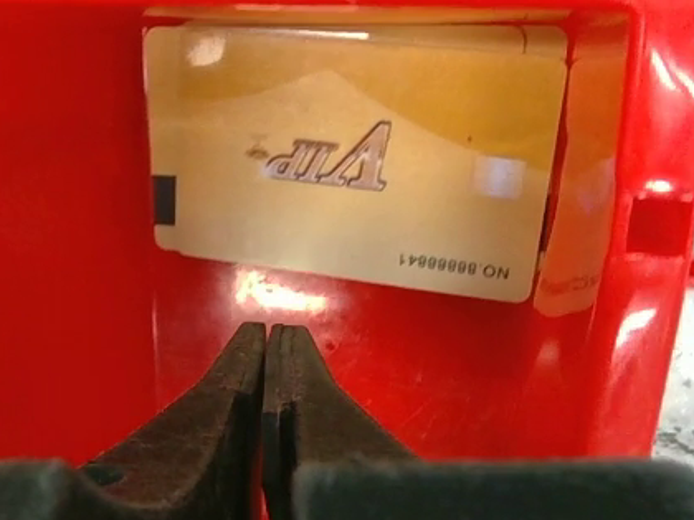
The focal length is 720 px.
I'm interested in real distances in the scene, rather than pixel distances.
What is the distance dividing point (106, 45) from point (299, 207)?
0.06 m

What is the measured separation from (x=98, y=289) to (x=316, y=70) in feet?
0.23

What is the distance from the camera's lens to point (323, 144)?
0.16 m

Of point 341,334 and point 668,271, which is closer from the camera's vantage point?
point 668,271

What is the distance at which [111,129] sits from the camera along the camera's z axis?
0.16 m

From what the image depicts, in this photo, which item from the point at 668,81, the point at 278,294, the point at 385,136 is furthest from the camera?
the point at 278,294

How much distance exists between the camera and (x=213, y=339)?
188 millimetres

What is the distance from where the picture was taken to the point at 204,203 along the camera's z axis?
0.17 m

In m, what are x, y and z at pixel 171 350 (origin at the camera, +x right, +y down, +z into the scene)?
(-0.048, 0.025, 0.192)

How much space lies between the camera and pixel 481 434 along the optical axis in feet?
0.60

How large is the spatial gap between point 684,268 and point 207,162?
0.369 ft

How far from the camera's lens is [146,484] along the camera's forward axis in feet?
0.23

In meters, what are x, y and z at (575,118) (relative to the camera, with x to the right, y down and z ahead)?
(0.047, -0.029, 0.149)

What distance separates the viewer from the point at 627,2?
0.266 feet

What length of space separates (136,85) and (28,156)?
0.04 meters

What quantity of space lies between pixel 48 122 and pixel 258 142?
0.158ft

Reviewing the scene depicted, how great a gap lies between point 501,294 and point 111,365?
0.308 ft

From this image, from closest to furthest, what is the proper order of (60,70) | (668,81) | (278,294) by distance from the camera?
1. (668,81)
2. (60,70)
3. (278,294)

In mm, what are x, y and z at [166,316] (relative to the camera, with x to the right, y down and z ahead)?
(-49, 15, 189)

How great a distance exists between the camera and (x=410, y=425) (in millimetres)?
185

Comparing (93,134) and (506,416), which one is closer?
(93,134)

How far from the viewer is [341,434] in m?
0.09

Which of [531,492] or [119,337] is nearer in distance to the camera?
[531,492]
